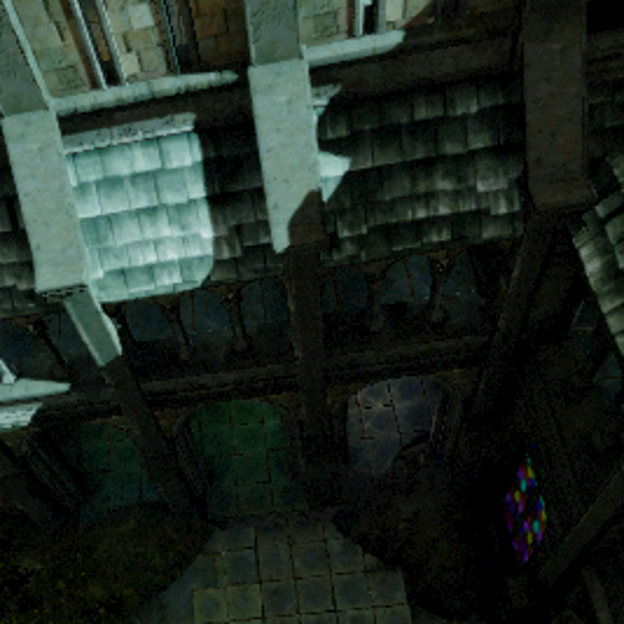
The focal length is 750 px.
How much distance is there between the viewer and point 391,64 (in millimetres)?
10041

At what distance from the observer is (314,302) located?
11.3 meters

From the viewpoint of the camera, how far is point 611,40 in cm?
1036

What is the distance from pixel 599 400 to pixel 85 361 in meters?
8.23

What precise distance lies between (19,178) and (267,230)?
3.40 m

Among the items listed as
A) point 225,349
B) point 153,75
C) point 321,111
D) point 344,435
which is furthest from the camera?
point 344,435

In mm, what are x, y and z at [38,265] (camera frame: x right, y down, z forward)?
(-3736, -623, 9717)

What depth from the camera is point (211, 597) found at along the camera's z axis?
53.9 feet

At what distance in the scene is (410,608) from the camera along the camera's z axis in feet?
53.6

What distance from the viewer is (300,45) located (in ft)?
30.5

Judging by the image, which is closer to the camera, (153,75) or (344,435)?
(153,75)

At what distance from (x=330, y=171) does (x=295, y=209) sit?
35.4 inches

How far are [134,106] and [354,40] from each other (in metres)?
2.83

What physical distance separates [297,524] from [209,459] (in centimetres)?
271

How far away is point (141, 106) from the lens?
970 centimetres

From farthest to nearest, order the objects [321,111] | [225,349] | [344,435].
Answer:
[344,435], [225,349], [321,111]

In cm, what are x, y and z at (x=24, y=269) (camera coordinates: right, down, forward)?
(-419, -60, 1034)

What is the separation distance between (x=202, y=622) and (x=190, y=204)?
1029cm

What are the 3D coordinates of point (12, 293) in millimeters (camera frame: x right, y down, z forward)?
(-4415, -267, 10421)

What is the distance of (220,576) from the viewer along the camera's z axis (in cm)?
1672

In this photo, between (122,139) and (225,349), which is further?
(225,349)

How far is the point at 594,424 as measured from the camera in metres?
11.8

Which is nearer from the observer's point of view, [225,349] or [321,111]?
[321,111]
